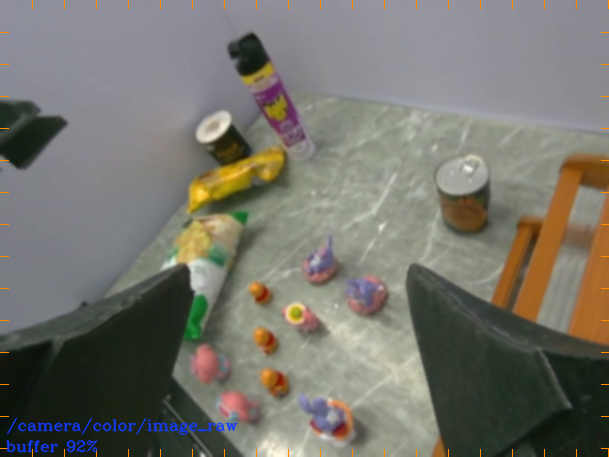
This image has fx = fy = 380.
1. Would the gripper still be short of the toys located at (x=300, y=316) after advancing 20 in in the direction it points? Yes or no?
No.
